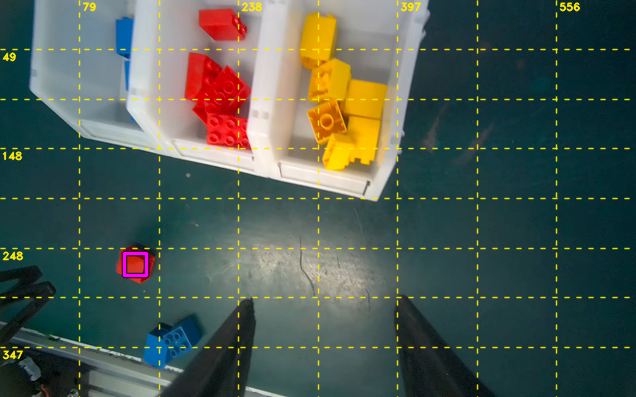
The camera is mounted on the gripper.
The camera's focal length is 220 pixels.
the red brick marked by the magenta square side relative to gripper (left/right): Left
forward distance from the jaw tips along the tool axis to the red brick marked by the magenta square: 16.2 cm
